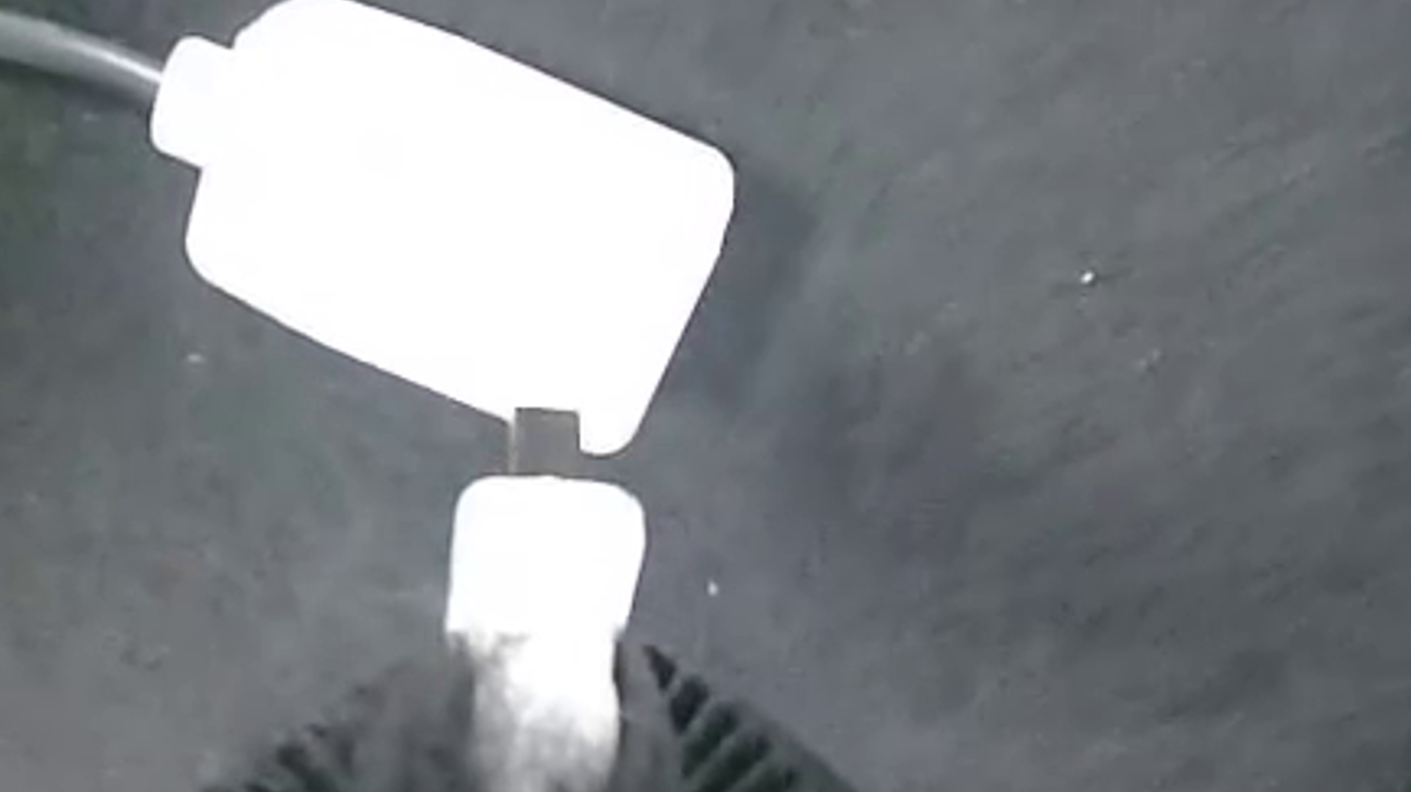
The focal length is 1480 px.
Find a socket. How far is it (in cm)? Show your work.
Location: (454, 220)
Edge pixels: (159, 91), (689, 318)
Span in pixels = sqrt((689 - 159)^2 + (318 - 91)^2) = 577 px
True span ≈ 5.7 cm
Depth = focal length * true span / span in pixels = 1480 * 5.7 / 577 = 14.6 cm
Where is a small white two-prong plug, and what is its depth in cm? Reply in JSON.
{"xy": [542, 585], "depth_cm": 12.5}
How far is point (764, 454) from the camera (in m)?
0.17
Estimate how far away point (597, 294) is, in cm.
14.3
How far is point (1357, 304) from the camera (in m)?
0.15
